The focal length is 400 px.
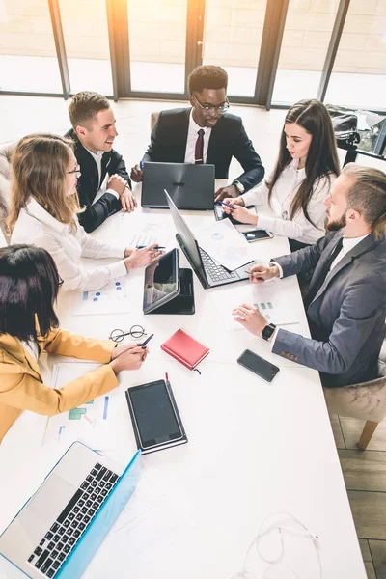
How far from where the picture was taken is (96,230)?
2.15 meters

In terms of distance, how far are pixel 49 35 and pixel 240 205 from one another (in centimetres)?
439

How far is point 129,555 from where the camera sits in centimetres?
103

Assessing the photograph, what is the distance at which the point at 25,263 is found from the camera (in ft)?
3.74

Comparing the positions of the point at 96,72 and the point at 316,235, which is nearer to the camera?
the point at 316,235

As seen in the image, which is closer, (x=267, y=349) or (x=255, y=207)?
(x=267, y=349)

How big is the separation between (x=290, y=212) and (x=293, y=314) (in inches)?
28.5

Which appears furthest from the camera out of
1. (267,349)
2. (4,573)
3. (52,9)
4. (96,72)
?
(96,72)

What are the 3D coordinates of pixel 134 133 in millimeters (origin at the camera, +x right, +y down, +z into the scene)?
(-703, -1877, 4766)

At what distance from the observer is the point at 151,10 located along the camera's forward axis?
16.2 ft

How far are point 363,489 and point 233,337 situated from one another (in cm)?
104

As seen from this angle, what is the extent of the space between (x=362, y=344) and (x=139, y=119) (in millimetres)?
4520

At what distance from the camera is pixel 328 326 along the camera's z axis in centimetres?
171

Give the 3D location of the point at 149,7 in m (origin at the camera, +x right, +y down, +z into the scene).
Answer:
(-0.54, -3.50, 4.90)

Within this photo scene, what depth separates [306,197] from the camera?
6.86 ft

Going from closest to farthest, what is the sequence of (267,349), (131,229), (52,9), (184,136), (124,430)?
1. (124,430)
2. (267,349)
3. (131,229)
4. (184,136)
5. (52,9)

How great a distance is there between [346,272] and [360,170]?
41 cm

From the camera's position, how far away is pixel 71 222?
5.88 ft

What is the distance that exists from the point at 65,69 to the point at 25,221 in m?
4.53

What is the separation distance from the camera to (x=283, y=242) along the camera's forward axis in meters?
2.13

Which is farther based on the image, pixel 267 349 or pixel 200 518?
pixel 267 349

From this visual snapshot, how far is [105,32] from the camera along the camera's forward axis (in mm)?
4992

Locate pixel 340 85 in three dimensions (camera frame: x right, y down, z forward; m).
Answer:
(2.08, -2.89, 5.60)
